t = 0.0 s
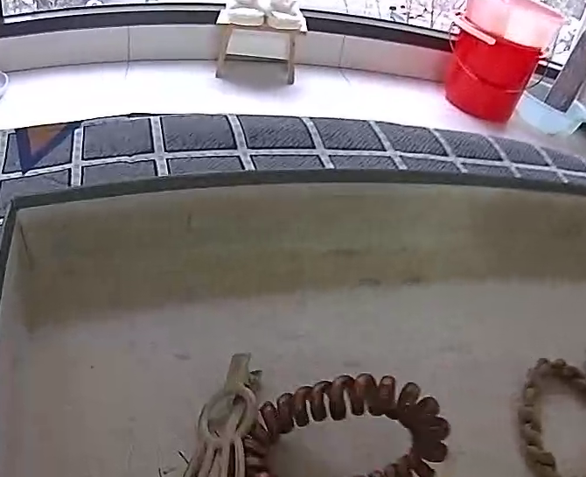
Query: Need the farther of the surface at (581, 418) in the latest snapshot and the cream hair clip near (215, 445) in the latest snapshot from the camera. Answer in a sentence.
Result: That would be the surface at (581, 418) in the latest snapshot.
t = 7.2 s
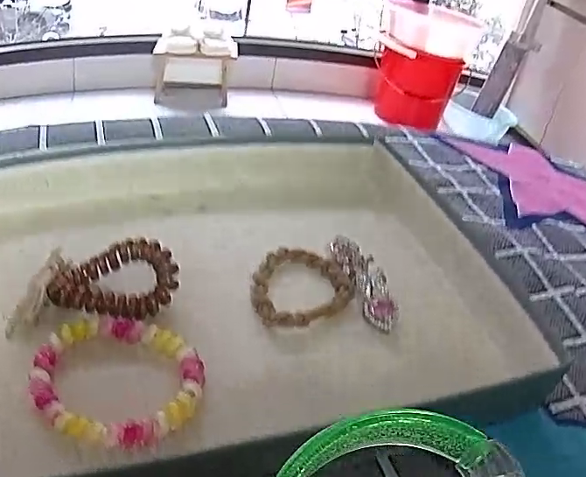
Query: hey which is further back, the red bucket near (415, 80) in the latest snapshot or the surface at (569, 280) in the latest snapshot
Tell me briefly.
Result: The red bucket near (415, 80) in the latest snapshot.
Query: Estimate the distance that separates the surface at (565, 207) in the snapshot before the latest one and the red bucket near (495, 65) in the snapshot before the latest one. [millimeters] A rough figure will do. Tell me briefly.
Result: Just about 1610 mm.
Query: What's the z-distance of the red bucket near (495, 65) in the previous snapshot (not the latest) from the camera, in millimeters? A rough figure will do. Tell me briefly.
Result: Looks like 1662 mm.
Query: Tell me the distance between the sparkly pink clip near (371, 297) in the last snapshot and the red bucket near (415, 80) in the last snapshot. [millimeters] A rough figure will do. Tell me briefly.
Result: Roughly 1723 mm.
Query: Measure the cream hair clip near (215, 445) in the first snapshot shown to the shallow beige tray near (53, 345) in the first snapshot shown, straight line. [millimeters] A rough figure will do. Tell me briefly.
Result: 71 mm or so.
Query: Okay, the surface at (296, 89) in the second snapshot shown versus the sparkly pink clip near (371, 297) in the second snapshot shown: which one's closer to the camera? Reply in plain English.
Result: Going with the sparkly pink clip near (371, 297) in the second snapshot shown.
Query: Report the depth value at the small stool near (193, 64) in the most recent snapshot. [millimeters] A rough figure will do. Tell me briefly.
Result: Close to 1782 mm.
